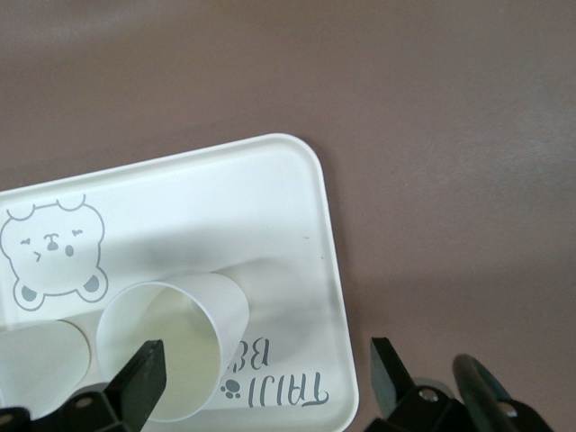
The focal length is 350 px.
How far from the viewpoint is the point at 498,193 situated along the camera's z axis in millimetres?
235

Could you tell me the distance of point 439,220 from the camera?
242 mm

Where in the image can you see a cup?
(170, 342)

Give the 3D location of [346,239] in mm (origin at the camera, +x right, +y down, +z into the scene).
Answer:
(41, 16, 254)

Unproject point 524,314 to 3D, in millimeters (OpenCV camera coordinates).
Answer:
(159, 66, 234)

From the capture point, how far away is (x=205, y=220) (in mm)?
269

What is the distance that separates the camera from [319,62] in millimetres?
253

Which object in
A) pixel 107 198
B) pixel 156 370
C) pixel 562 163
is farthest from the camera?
pixel 107 198

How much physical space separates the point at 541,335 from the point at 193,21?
33.9 centimetres

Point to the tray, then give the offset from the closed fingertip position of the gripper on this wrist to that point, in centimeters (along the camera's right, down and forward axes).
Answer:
[226,207], offset (-3.8, -6.7, 10.2)

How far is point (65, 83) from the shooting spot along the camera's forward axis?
29.0 cm

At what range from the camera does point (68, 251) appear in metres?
0.29

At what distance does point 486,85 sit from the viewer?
0.771 feet

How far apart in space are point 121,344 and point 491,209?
0.847ft

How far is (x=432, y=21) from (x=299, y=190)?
149 mm

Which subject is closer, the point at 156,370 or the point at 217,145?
the point at 156,370

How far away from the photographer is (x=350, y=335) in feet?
0.84

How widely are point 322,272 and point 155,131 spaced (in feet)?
0.56
